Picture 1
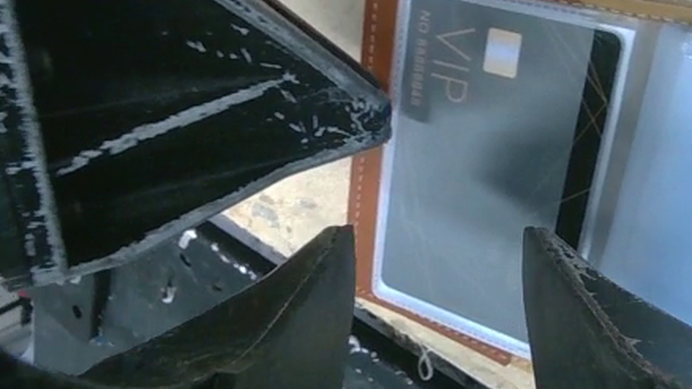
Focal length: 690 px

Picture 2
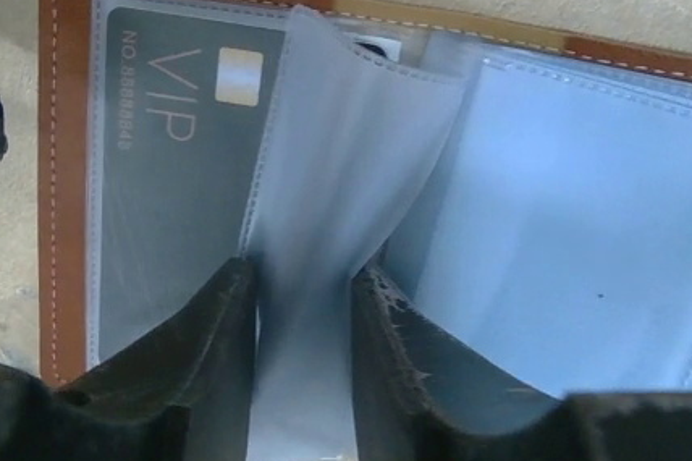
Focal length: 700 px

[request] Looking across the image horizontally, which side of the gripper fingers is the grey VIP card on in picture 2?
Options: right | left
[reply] left
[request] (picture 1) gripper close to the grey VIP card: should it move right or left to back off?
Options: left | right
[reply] left
